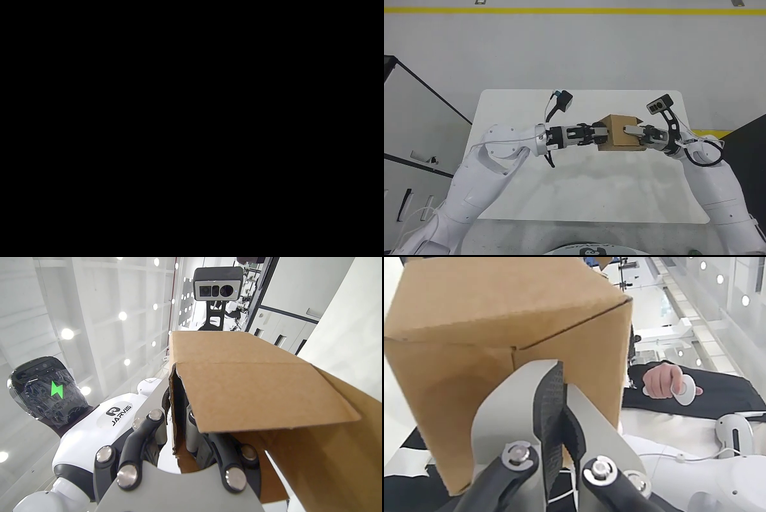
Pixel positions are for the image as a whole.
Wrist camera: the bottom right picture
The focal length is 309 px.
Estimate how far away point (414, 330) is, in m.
0.10
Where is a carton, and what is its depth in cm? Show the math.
Pixel: (493, 303)
Edge pixels: (397, 380), (617, 288)
Size in pixels = sqrt((617 - 397)^2 + (380 - 288)^2) = 238 px
True size ≈ 8.7 cm
Distance from the camera = focal length * true size / size in pixels = 309 * 8.7 / 238 = 11.3 cm
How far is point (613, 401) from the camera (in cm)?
13.8
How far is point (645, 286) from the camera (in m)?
7.29
